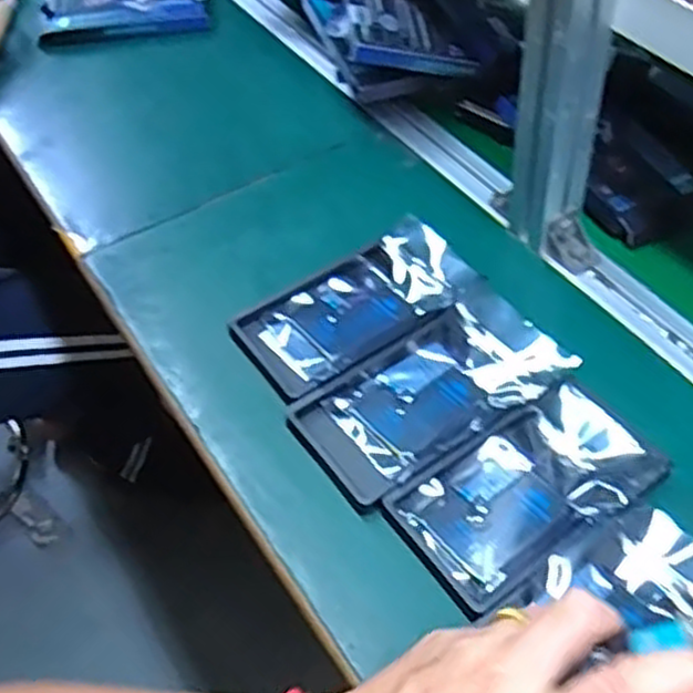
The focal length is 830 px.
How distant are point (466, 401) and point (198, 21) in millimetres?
588

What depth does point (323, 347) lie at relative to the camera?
0.600 m

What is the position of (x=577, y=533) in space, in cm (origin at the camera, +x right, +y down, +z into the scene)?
(13.5, 10.9, 48.0)

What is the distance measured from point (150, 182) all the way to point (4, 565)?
0.831m

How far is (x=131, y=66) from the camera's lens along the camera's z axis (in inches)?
35.13

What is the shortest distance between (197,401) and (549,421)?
9.48 inches

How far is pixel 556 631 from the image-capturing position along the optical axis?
29.8cm

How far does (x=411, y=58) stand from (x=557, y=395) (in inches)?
13.78

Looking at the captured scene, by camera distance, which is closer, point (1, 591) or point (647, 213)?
point (647, 213)

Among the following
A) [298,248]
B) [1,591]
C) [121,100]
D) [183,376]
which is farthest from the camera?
[1,591]

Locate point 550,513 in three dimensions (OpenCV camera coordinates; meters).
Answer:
(0.124, 0.101, 0.501)

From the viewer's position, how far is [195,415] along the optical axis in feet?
1.892

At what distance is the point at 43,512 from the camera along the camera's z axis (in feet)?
4.229

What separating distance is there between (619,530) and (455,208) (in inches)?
12.33

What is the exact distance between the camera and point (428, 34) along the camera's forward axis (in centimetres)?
74.6

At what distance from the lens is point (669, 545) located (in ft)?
1.549

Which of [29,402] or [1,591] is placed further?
[1,591]

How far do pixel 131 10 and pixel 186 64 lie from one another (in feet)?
0.332

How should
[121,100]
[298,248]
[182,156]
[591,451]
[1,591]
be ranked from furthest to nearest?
[1,591]
[121,100]
[182,156]
[298,248]
[591,451]

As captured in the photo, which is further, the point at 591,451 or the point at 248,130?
the point at 248,130

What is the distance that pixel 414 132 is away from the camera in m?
0.766

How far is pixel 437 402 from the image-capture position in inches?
22.05

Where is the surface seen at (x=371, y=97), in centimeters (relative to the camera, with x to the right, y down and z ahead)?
(2.3, -22.7, 75.9)
